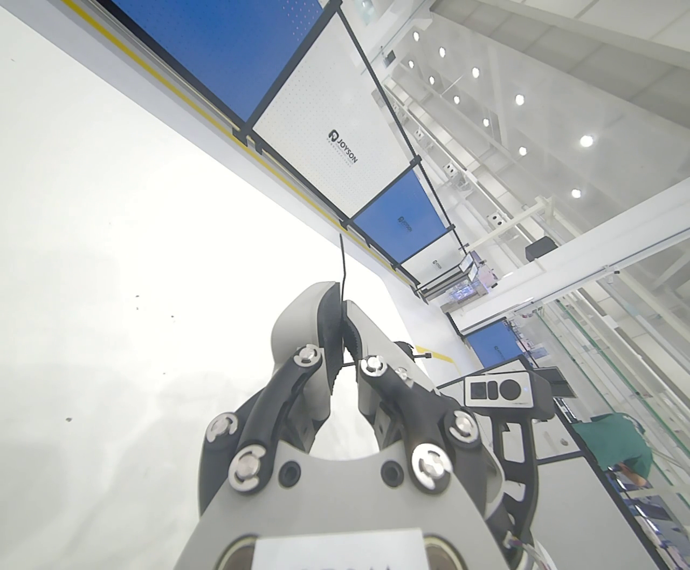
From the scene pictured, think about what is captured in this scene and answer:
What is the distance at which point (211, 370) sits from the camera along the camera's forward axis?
0.214 meters

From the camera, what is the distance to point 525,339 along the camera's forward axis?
4.426 meters

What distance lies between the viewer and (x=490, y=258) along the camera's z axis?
186.01 inches

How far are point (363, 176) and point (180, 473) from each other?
8.216 feet

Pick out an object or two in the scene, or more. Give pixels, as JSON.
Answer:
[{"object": "zip tie", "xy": [342, 264]}]

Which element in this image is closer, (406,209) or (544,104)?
(406,209)

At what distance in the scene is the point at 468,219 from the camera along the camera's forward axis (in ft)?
16.064

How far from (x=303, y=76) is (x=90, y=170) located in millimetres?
1891

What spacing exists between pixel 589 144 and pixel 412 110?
3565 mm

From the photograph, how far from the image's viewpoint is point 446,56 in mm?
4429

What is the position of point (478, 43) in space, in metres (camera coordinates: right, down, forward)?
(2.226, -4.079, 3.756)

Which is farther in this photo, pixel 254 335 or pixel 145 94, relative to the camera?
pixel 145 94

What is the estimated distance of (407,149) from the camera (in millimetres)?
2213

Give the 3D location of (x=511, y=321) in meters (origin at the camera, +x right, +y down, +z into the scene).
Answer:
(3.144, 0.403, 4.444)

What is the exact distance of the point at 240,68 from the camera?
4.967 ft

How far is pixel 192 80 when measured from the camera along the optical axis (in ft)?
5.144

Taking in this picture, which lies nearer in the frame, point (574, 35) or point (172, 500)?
point (172, 500)

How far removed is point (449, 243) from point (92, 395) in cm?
396.3
